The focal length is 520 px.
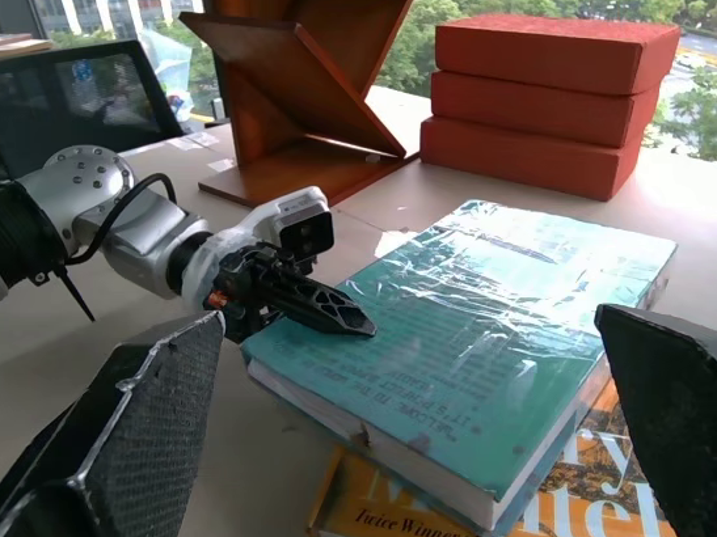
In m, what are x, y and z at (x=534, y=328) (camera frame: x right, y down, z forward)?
(0.093, 0.032, 0.272)

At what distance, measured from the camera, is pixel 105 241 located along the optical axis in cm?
31.9

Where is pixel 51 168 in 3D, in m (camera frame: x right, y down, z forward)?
(-0.194, -0.063, 0.323)

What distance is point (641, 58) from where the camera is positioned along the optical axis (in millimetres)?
456

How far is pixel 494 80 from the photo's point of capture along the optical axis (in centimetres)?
55.1

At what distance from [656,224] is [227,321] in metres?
0.405

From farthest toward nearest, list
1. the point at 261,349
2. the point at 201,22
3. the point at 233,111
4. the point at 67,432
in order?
the point at 233,111 → the point at 201,22 → the point at 261,349 → the point at 67,432

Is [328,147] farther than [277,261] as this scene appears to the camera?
Yes

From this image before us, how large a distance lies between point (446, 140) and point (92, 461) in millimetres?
583

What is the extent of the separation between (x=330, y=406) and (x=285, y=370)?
0.035m

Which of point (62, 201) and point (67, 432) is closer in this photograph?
point (67, 432)

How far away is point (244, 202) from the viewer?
557 mm

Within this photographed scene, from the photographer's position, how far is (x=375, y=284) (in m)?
0.324

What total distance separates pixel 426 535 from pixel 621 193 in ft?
1.481

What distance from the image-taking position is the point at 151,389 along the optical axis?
71 millimetres

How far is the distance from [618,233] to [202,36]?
41.9 cm

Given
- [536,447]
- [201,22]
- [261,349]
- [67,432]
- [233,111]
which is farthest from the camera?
[233,111]

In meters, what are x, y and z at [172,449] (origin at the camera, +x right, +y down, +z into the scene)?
(-0.027, 0.027, 0.076)

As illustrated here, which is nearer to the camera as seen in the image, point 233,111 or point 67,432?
point 67,432

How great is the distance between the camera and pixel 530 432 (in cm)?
21.7

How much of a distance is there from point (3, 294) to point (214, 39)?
1.049 feet

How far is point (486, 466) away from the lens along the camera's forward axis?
0.206 metres

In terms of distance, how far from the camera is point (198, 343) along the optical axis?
8.9 centimetres
